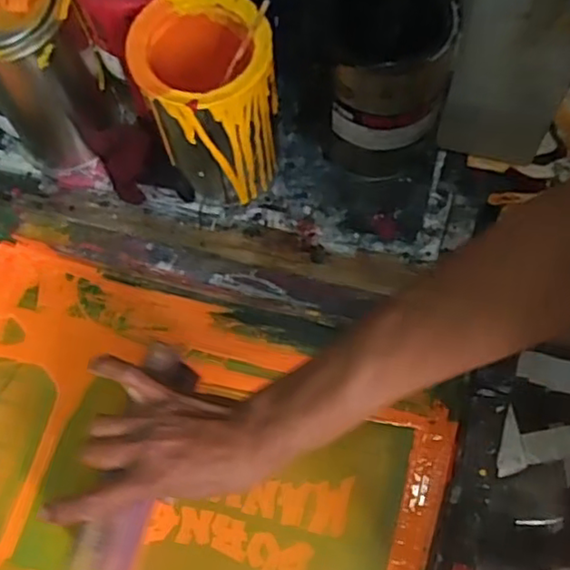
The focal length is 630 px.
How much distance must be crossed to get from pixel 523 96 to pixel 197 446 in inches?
15.40

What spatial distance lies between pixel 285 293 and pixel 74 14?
284 millimetres

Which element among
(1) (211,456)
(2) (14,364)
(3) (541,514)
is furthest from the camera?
(2) (14,364)

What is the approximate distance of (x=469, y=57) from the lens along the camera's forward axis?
0.532 m

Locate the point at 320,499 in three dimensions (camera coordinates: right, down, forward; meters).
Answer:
(0.030, 0.179, 0.499)

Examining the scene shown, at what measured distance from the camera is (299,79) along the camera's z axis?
657 mm

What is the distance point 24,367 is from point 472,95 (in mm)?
451

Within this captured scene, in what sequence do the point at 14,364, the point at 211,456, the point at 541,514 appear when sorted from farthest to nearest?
1. the point at 14,364
2. the point at 541,514
3. the point at 211,456

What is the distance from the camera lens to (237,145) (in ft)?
1.804

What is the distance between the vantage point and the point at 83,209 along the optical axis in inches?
24.76

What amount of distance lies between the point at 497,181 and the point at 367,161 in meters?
0.126

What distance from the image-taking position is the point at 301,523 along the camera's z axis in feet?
1.619

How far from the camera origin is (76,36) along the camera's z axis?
0.584 metres

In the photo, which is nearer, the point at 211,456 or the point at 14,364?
the point at 211,456

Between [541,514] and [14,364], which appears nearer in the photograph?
[541,514]

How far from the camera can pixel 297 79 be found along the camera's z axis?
0.660 m

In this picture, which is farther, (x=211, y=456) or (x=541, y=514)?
(x=541, y=514)

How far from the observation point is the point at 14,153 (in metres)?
0.654

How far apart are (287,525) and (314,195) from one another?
0.310 meters

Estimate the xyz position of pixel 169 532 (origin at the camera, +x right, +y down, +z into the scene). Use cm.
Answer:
(-9.6, 20.6, 50.0)

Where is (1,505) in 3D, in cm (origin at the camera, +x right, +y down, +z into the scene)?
(-24.0, 18.7, 51.7)

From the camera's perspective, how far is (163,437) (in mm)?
424

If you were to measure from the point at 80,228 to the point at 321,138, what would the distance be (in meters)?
0.245
